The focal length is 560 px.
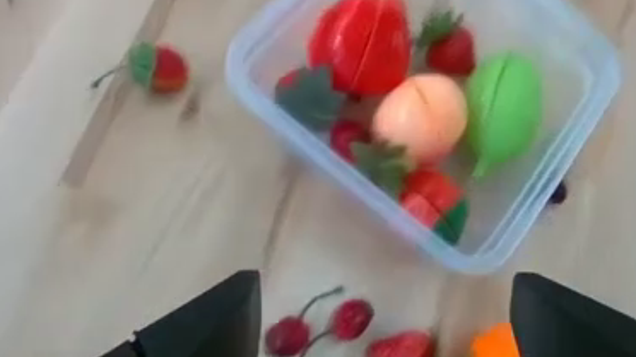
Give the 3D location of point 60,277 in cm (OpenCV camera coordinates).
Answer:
(-13.1, 5.1, 28.5)

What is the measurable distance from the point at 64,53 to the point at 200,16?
0.082 metres

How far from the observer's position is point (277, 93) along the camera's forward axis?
1.016 ft

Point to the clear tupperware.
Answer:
(582, 41)

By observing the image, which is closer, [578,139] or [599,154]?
[578,139]

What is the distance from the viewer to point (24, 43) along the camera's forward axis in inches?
12.69

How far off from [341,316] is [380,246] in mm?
50

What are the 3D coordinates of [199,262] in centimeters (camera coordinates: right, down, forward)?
(-6.4, 4.5, 30.0)

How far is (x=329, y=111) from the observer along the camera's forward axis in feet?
1.016

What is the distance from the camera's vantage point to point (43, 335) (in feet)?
0.903

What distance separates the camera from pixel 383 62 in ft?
1.000

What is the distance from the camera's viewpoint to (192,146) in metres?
0.320

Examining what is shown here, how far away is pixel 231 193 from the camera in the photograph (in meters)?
0.315

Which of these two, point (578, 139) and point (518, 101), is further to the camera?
point (518, 101)

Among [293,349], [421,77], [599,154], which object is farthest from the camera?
[599,154]

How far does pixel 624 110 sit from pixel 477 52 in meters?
0.114

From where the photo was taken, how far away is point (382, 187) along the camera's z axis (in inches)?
11.37
